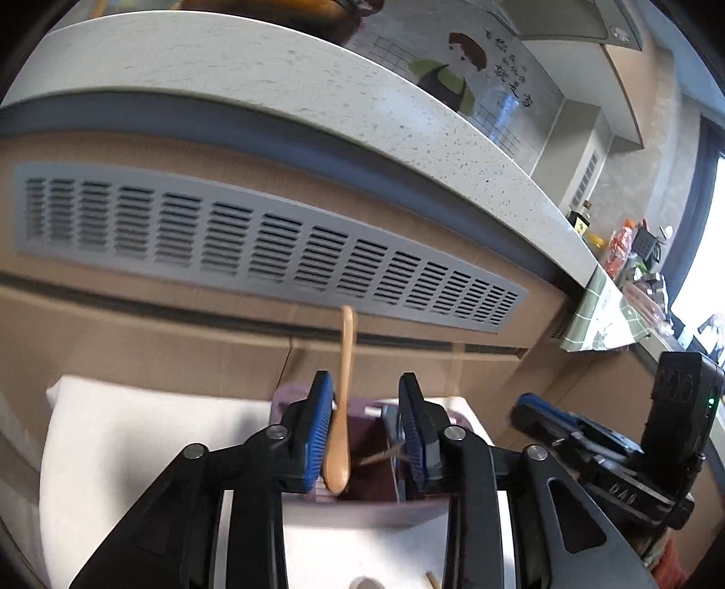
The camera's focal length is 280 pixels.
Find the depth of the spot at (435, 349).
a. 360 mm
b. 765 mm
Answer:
a. 360 mm
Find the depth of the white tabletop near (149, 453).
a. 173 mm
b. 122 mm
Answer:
a. 173 mm
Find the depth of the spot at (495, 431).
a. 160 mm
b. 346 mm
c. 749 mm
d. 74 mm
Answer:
c. 749 mm
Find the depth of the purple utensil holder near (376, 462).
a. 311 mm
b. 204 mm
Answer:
b. 204 mm
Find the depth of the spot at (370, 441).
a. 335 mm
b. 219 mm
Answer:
b. 219 mm
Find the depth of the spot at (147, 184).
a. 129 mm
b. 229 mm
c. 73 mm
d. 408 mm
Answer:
a. 129 mm
